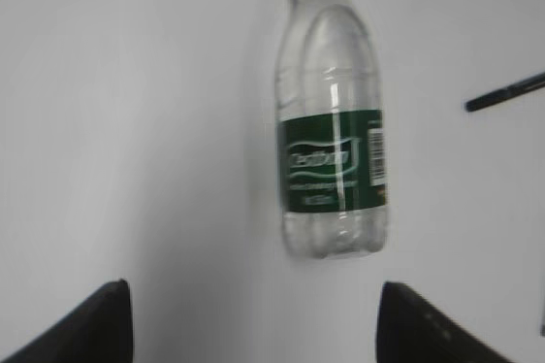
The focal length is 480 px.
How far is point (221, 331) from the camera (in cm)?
30.1
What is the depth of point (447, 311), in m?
0.329
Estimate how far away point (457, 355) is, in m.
0.084
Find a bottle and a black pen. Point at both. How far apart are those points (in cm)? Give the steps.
Bottle: at (328, 94), depth: about 25.4 cm
Black pen: at (544, 80), depth: about 32.4 cm
Gap across the image: about 15.9 cm
Depth gap = 32.4 - 25.4 = 7.0 cm
Straight-line distance = sqrt(gap across the image^2 + depth gap^2) = sqrt(15.9^2 + 7.0^2) = 17.4 cm
